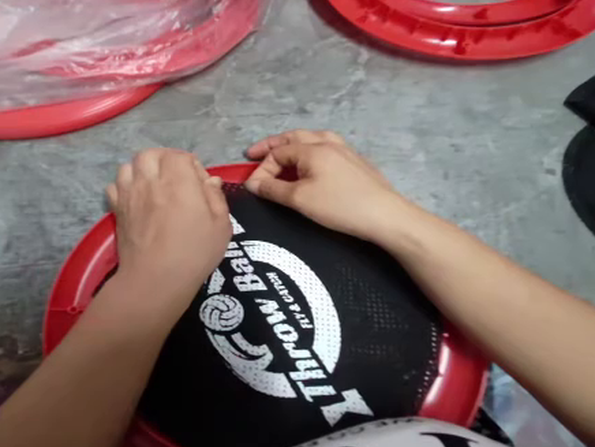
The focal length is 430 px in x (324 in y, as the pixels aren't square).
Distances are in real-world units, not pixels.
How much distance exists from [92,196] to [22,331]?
14.2cm

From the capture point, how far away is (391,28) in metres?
0.40

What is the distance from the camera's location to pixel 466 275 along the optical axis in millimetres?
276

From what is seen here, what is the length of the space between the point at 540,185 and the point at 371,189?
0.19 metres

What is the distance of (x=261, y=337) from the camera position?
0.30m

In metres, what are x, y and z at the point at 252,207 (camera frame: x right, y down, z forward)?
(-0.036, -0.017, 0.328)

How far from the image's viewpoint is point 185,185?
26.8 cm

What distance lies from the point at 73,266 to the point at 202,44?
10.66 inches

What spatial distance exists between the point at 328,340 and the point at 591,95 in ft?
1.23

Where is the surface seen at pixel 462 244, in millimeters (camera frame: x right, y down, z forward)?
(95, 14, 278)

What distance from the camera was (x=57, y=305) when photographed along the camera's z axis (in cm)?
30.0

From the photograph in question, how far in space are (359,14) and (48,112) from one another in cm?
31.5

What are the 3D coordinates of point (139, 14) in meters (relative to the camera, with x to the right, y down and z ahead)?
(-0.132, -0.231, 0.319)

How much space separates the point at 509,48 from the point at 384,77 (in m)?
0.12

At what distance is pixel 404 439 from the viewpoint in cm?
23.8

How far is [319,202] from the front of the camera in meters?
0.28

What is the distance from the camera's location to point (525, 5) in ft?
1.46

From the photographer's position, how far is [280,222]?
331 mm
